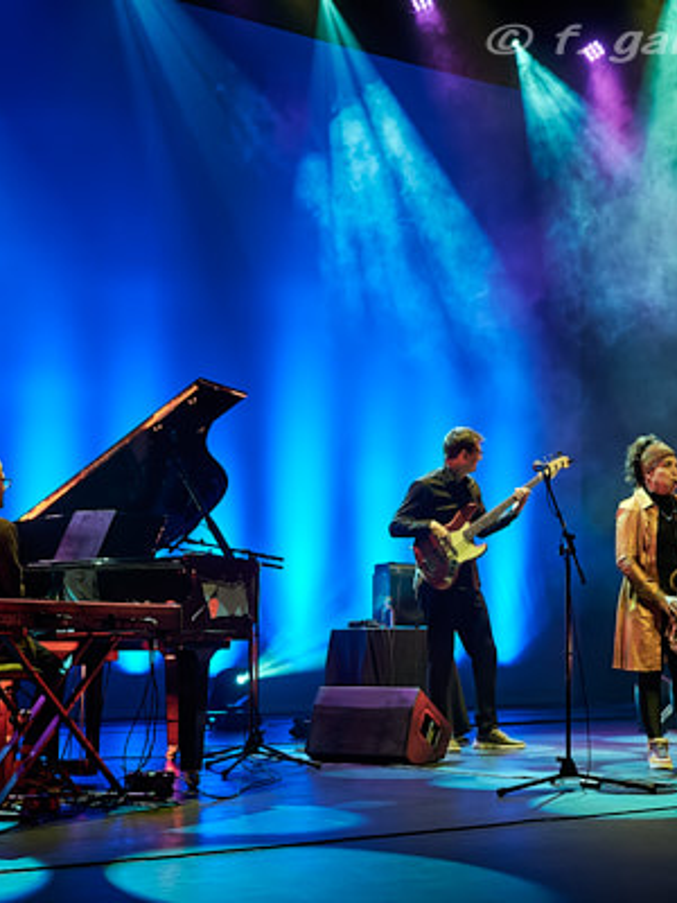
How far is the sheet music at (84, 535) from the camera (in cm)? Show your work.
Edges: (53, 559), (115, 511)
Physical size ≈ 35.0 cm
Size in the image = √((115 - 53)² + (559 - 511)²) = 78 px
Focal length ≈ 1230 px
Distance from the camera = focal length · physical size / size in the image = 1230 · 35.0 / 78 = 551.9 cm
